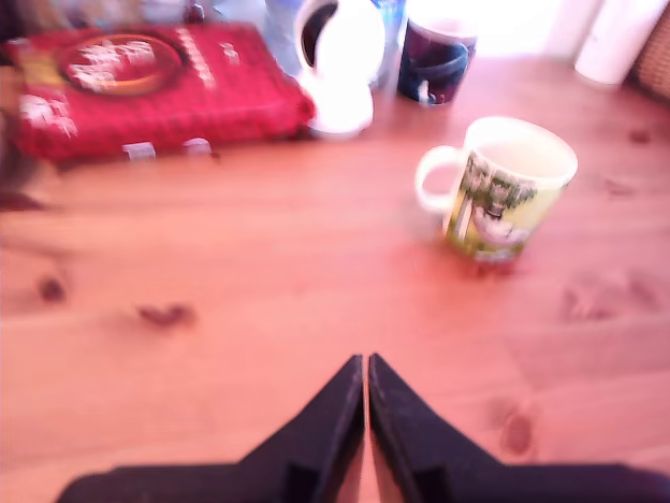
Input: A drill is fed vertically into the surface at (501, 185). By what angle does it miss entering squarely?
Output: About 87 degrees
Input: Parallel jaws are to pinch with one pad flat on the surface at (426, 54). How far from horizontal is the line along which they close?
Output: About 0 degrees
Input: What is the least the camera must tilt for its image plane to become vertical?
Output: About 44 degrees
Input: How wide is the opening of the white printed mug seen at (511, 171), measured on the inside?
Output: About 76 millimetres
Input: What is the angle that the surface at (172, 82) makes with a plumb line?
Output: About 88 degrees
